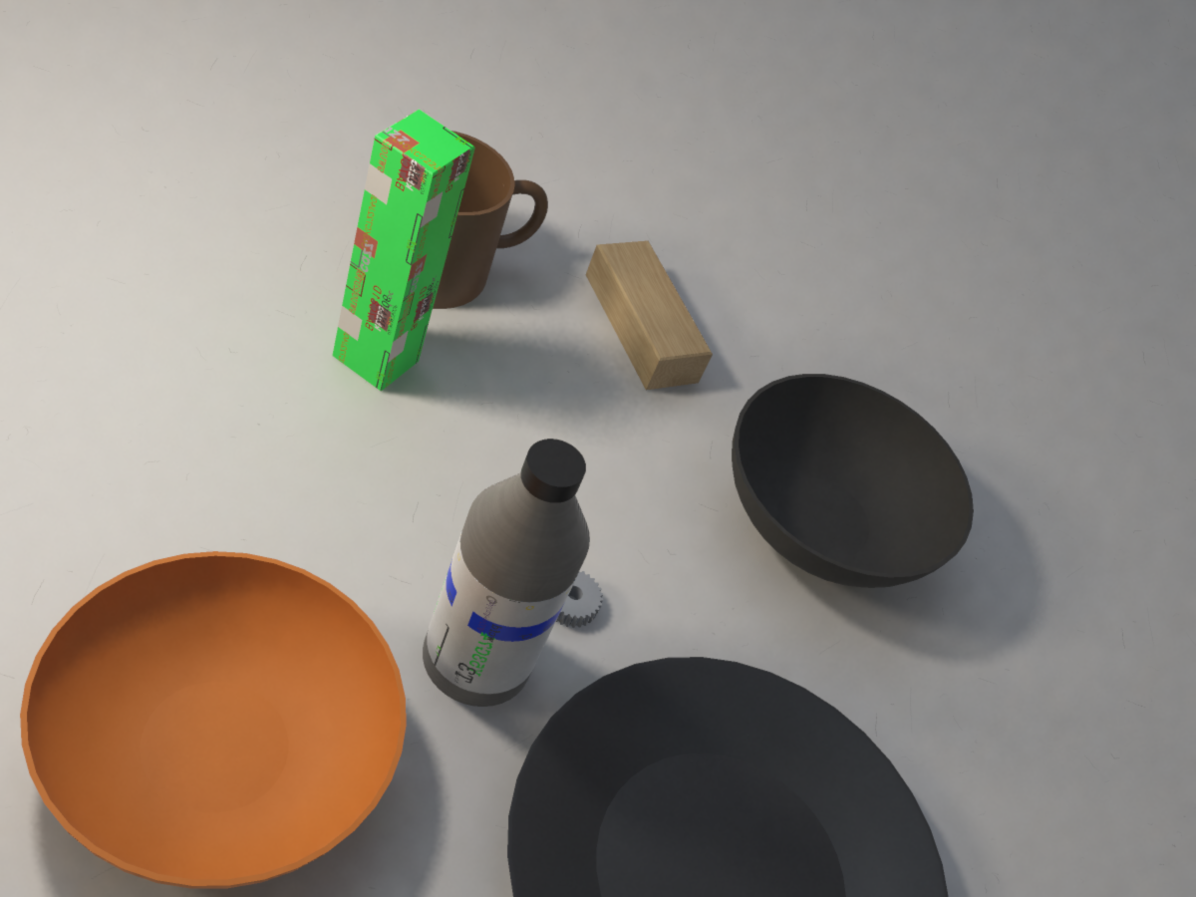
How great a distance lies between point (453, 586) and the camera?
0.730 m

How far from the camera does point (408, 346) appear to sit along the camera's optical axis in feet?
2.977

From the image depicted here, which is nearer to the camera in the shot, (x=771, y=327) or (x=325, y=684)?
(x=325, y=684)

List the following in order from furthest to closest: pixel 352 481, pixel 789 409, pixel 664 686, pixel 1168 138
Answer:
pixel 1168 138
pixel 789 409
pixel 352 481
pixel 664 686

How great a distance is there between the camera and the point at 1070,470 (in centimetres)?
105.8

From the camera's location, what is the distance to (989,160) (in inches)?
51.47

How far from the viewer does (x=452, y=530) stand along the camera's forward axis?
861mm

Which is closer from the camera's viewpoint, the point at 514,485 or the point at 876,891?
the point at 514,485

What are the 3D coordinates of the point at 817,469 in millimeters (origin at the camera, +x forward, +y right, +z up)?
(976, 156, -15)

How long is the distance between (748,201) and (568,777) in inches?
22.78

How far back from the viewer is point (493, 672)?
0.759 metres

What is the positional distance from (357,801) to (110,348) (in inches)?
13.96

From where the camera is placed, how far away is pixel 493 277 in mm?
1016

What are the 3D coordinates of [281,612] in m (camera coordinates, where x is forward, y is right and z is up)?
(0.764, -0.176, -0.091)

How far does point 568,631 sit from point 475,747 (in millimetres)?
101

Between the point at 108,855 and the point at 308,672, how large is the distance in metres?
0.157

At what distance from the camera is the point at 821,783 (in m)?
0.808
